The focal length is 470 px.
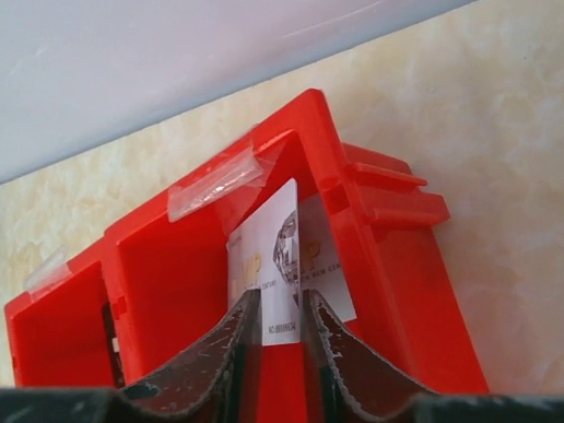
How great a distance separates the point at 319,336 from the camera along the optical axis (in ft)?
0.340

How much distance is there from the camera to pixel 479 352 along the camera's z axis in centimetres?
17.7

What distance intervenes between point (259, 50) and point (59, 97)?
13.6 centimetres

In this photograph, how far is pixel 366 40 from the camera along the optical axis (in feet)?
0.734

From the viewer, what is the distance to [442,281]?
0.179 metres

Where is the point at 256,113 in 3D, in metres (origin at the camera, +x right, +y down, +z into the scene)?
(-0.014, -0.053, 0.259)

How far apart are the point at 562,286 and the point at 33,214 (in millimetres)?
430

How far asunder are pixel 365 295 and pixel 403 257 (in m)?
0.039

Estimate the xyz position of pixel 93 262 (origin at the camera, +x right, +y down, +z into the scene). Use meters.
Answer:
(-0.084, 0.023, 0.213)

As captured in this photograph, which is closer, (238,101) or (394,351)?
(394,351)

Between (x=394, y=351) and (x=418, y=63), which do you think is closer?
(x=394, y=351)

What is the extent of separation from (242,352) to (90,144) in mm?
327

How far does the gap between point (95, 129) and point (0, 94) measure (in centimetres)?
7.2

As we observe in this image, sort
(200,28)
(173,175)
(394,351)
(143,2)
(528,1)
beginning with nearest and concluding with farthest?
(394,351), (528,1), (143,2), (200,28), (173,175)

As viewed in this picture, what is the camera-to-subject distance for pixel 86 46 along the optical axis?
0.230 meters

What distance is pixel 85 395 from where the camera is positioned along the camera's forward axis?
0.034 metres

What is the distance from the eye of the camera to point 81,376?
28.2 centimetres

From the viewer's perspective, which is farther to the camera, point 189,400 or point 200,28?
point 200,28

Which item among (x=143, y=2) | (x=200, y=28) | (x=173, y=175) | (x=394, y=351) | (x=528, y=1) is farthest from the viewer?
(x=173, y=175)

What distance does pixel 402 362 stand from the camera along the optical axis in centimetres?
11.7

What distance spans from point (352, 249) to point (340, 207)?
0.012 metres

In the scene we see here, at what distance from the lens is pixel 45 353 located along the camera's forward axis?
0.271 m

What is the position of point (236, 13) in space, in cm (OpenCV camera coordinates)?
(-1.9, -8.5, 20.7)
